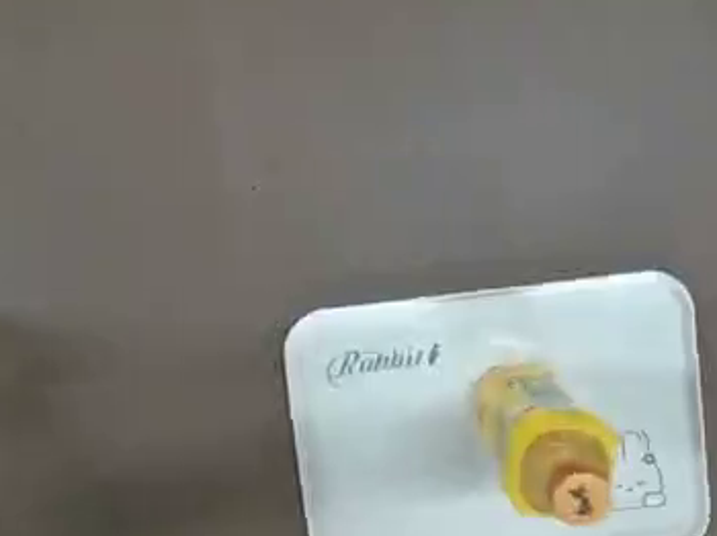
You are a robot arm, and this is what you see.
Distance of the spot at pixel (302, 68) from camera < 300mm? Return a boolean.
Answer:
false
The spot at pixel (371, 385) and the spot at pixel (302, 68): distance?
Answer:
241mm
Roughly how far is the spot at pixel (609, 168) from the spot at pixel (470, 432) in the actual scene?
Answer:
222mm
If I drew a straight line from the spot at pixel (341, 404) to the spot at pixel (121, 197), how long would it be?
Answer:
227mm
distance camera the spot at pixel (64, 3)
Answer:
601mm
